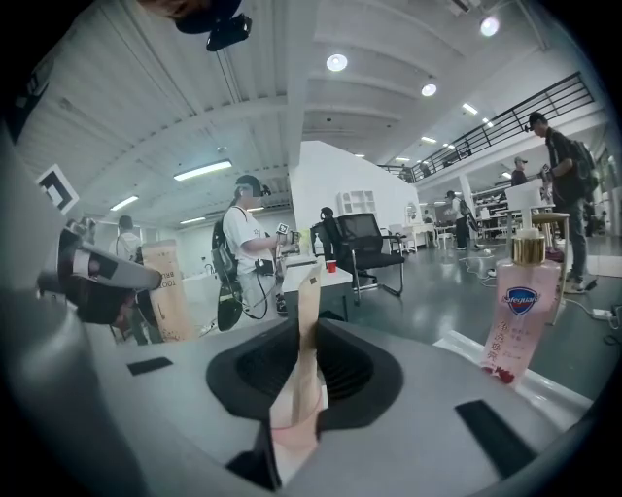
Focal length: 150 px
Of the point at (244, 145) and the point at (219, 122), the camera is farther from the point at (244, 145).
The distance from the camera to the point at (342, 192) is 3.51 m.
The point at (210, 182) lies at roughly 3.05 m from the camera.
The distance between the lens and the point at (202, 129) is 1.54 m.
